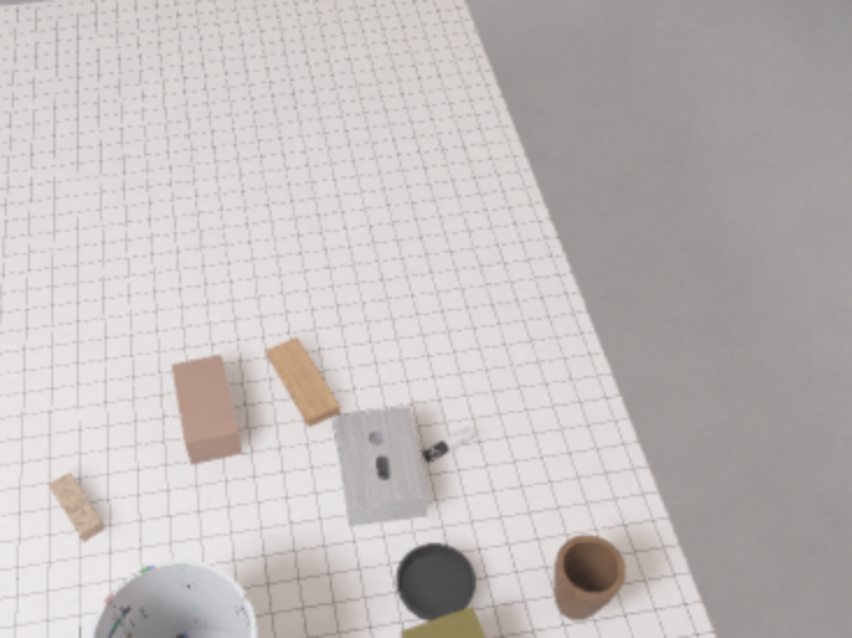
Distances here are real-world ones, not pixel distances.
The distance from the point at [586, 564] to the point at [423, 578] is 11.3 cm.
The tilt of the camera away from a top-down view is 38 degrees.
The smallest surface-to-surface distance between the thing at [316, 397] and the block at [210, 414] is 3.8 cm.
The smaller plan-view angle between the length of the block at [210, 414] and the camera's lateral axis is 74 degrees.
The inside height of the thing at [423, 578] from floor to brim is 1.1 cm.
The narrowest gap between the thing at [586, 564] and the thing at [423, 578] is 5.3 cm.
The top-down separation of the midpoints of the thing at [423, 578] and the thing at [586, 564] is 9.9 cm.
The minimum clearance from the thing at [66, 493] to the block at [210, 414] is 7.8 cm.
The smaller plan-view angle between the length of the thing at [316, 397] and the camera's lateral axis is 60 degrees.
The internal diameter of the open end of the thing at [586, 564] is 3.6 cm.
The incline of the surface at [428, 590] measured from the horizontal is 0 degrees.
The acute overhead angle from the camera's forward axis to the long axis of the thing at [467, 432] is 52 degrees.
